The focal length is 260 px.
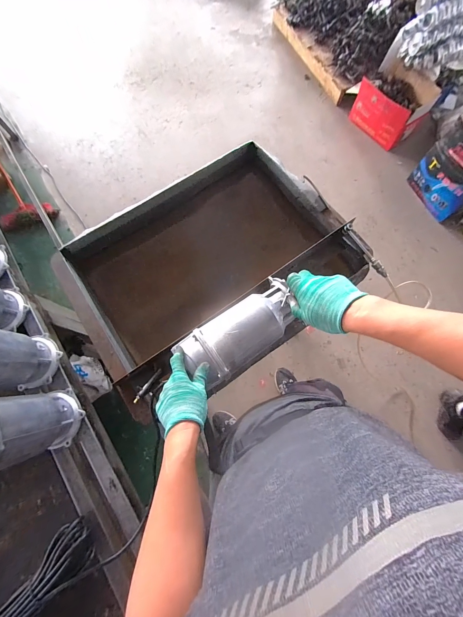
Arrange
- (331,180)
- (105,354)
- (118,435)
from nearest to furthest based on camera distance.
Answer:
(105,354) < (118,435) < (331,180)

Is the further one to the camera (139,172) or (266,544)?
(139,172)

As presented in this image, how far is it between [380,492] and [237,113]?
233.4 cm

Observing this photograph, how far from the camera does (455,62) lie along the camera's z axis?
5.420 feet

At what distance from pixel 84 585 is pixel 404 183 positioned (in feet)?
7.945

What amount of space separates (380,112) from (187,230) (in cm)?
174.5

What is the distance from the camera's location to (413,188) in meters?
1.745

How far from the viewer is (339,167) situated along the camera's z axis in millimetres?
1685

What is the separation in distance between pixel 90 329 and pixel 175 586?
55.1cm

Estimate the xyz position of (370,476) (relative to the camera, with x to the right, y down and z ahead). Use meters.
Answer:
(0.121, 0.146, 0.222)

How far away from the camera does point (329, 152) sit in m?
1.877

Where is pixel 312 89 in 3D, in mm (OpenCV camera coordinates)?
(665, -1804, 2108)

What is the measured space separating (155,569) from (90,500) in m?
0.364

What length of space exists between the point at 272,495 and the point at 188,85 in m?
2.726

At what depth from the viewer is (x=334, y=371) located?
4.713 ft

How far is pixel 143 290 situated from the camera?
2.979ft

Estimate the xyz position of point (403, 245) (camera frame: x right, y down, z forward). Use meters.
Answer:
(1.097, -0.405, 1.635)

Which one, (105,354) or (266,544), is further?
(105,354)

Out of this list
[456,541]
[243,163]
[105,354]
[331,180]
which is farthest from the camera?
[331,180]

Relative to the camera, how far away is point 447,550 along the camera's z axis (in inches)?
6.00

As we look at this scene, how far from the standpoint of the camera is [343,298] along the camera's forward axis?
408mm

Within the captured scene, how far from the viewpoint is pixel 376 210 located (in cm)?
170.1
